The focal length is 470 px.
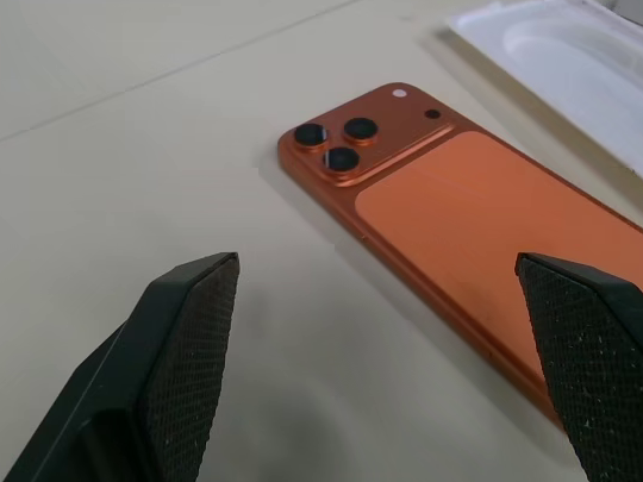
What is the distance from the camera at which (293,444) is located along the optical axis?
4.52 inches

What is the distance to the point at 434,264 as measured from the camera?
14.3 centimetres

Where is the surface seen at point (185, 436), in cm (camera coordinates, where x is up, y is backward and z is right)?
(-2.9, -7.0, -2.0)

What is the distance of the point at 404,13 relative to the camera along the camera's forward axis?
0.864 ft

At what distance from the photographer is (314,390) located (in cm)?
12.6

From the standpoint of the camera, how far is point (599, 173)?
0.18 m

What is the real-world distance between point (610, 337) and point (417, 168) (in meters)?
0.11

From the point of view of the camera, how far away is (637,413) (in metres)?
0.06

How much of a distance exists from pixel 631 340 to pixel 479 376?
7.0 cm

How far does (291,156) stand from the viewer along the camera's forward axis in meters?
0.18

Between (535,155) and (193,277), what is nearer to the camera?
(193,277)

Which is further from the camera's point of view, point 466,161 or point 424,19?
point 424,19

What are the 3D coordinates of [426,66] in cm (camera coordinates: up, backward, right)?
(8.8, -23.2, 5.3)

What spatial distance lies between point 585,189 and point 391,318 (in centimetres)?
9.7

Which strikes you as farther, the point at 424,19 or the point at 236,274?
the point at 424,19

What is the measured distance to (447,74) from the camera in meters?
0.23

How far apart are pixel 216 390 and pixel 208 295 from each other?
0.02m
